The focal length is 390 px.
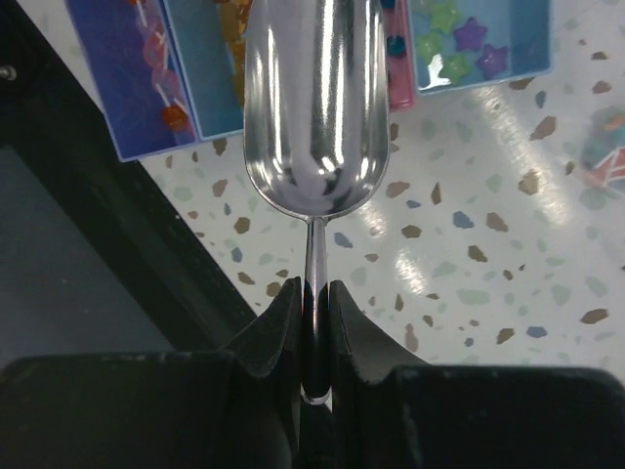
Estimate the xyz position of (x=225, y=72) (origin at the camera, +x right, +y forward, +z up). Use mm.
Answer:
(-76, 306, 134)

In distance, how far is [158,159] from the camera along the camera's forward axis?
0.36 meters

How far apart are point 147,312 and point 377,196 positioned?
281 millimetres

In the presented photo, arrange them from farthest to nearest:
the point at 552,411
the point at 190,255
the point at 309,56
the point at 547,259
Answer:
the point at 190,255, the point at 547,259, the point at 309,56, the point at 552,411

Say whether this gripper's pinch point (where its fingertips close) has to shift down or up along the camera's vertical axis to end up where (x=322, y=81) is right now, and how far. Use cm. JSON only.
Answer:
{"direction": "up", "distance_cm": 7.5}

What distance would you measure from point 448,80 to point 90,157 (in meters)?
0.34

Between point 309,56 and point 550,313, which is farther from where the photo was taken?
point 550,313

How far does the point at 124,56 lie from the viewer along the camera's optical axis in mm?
297

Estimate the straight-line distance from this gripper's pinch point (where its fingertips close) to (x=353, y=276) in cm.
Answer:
20.9

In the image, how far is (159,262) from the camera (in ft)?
1.30

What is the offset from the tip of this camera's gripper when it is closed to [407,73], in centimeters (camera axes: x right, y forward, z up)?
(6.4, 12.5, 13.8)

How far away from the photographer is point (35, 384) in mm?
33

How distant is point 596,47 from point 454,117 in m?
0.10

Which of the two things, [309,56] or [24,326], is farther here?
[24,326]

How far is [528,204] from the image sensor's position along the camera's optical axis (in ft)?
0.98

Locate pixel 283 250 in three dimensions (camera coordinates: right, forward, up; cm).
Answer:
(-3.4, 36.3, -0.9)

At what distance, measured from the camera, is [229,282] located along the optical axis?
0.39m

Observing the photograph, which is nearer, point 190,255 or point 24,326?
point 190,255

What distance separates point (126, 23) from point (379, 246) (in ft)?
0.90

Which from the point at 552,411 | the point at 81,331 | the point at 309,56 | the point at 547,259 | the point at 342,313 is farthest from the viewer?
the point at 81,331

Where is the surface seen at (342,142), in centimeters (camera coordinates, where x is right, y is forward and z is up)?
(0.8, 13.9, 3.6)

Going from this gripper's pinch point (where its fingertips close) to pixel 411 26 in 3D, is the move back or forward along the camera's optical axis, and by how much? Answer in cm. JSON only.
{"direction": "forward", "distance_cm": 7.4}

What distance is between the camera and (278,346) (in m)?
0.08

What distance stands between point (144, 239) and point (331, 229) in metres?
0.20

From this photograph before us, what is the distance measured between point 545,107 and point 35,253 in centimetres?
52.3

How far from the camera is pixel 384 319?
1.190 feet

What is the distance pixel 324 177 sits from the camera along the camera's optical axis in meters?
0.14
